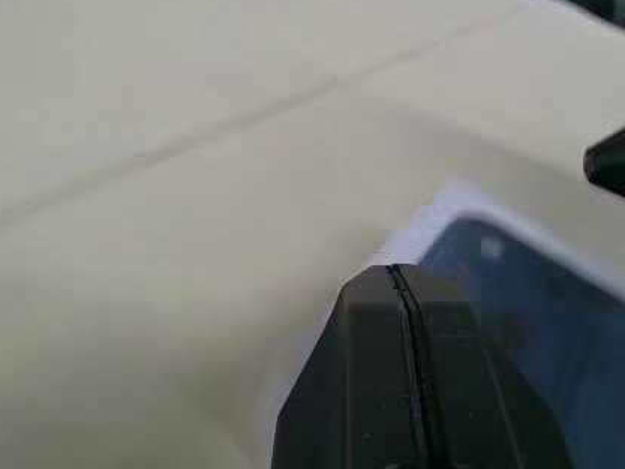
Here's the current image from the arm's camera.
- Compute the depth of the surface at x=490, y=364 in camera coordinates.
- 6.6 cm
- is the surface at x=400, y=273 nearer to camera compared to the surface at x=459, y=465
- no
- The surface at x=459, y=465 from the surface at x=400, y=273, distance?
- 3.5 cm
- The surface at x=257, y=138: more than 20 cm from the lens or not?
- yes
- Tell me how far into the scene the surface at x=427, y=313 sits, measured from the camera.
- 7.4 cm
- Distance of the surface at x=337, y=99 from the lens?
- 31.7 cm
